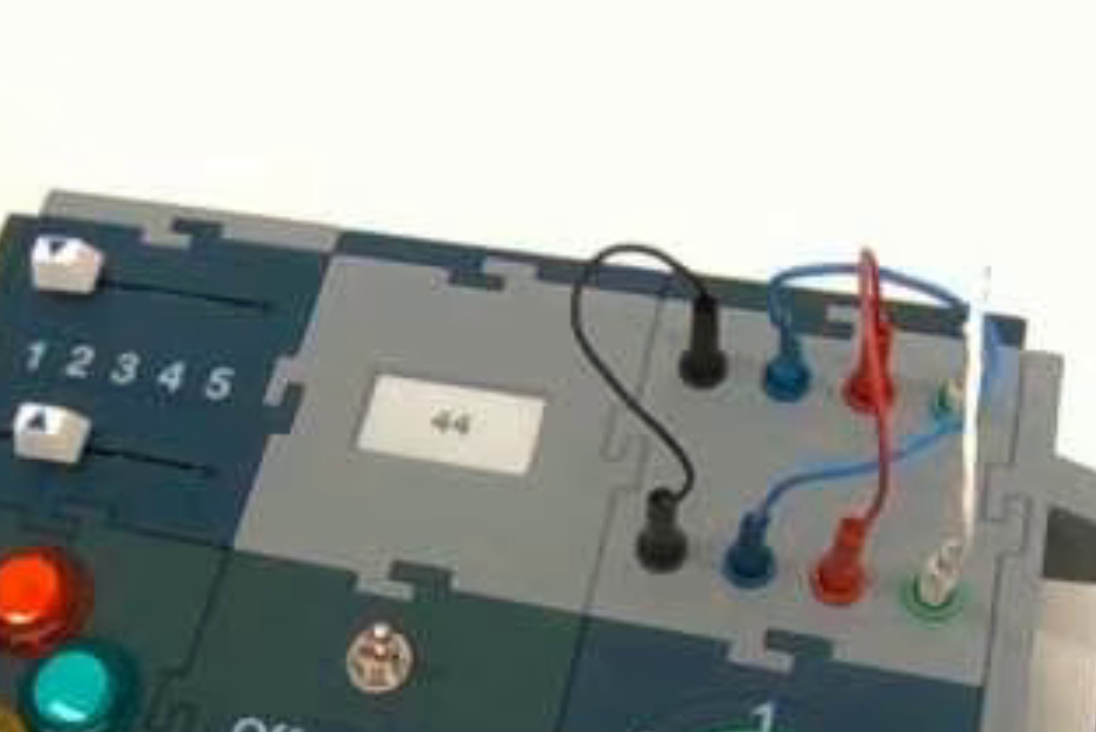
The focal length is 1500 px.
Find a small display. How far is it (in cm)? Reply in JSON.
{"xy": [460, 425], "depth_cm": 41.4}
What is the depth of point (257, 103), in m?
0.585
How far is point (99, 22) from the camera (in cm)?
61.6
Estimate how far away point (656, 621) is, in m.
0.380
